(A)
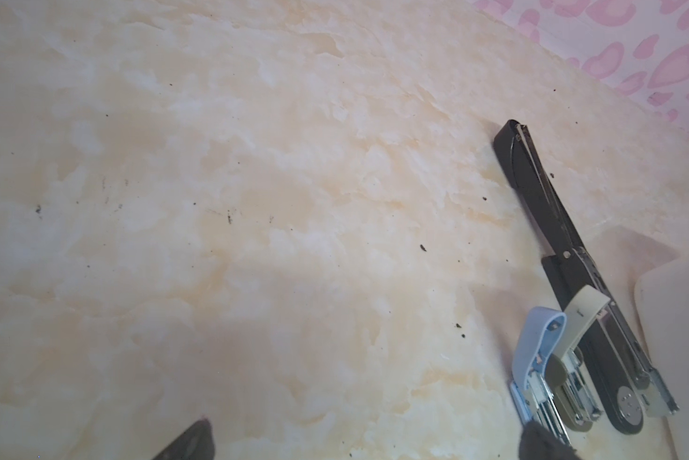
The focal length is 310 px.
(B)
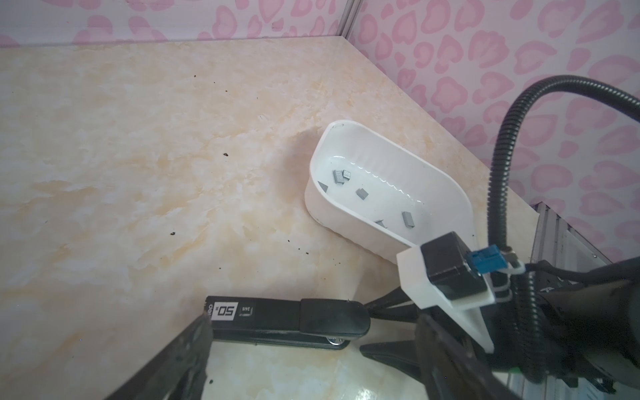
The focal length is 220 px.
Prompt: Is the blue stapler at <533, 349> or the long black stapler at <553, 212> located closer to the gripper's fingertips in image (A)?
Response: the blue stapler

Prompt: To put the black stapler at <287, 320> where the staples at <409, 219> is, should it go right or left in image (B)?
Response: right

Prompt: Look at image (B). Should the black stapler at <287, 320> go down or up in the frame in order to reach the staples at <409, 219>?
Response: up

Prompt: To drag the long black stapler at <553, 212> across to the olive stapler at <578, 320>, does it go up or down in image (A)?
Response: down

